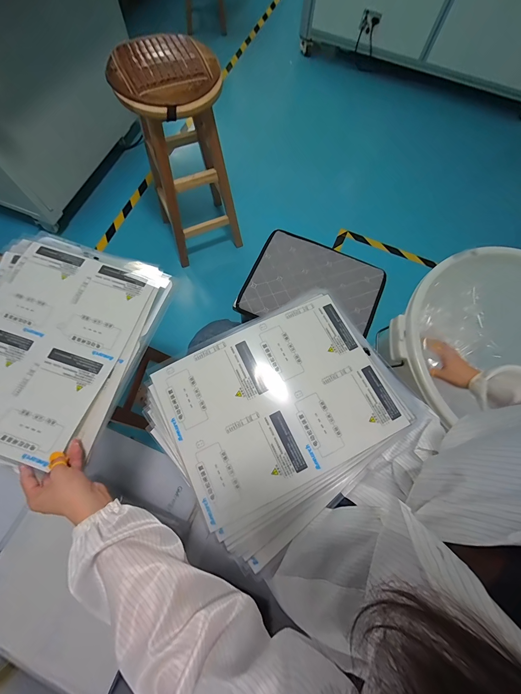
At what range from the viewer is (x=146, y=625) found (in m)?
0.309

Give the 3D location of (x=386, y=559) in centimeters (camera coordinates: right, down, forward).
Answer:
(12.2, 20.6, 26.9)

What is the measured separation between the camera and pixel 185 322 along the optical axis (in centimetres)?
163.8

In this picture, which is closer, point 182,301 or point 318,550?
point 318,550

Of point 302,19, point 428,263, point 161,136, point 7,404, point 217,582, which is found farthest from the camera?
point 302,19

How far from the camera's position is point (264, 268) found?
0.751 meters

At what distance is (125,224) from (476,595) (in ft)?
5.476

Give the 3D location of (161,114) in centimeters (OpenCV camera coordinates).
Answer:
(-25.7, -60.4, 72.3)

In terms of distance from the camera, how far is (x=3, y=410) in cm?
45.9

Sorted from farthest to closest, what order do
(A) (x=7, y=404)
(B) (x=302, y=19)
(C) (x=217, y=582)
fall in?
(B) (x=302, y=19)
(A) (x=7, y=404)
(C) (x=217, y=582)

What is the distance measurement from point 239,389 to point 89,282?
0.370m

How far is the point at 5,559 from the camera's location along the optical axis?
2.411ft

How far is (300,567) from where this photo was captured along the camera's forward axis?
0.391 metres

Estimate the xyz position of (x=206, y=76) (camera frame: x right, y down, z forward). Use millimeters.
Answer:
(-146, -727, 745)

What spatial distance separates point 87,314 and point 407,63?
7.801 feet

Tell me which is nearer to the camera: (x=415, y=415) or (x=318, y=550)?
(x=318, y=550)

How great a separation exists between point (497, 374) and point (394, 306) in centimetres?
102.9

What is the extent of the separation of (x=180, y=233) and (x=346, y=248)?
0.829 metres

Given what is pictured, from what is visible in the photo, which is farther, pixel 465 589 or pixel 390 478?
pixel 390 478

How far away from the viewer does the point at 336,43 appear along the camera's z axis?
1768 mm

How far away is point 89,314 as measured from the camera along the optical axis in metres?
0.528

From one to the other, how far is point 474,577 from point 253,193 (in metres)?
2.646

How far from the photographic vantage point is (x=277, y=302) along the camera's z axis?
0.724 metres
